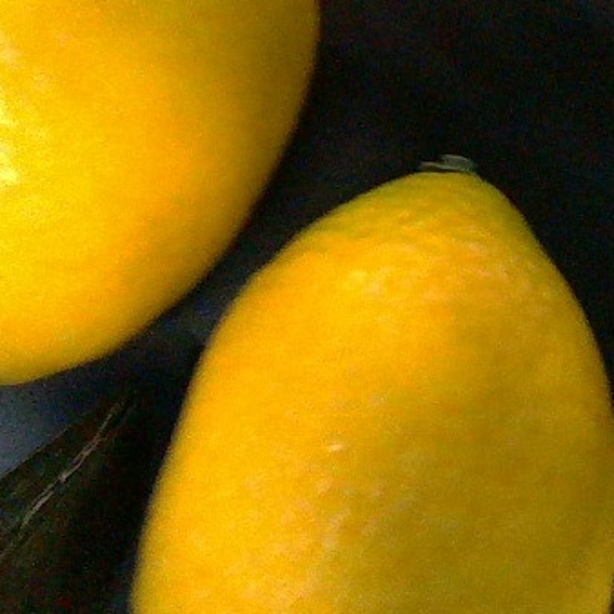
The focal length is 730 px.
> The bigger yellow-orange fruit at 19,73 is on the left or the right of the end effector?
Left.
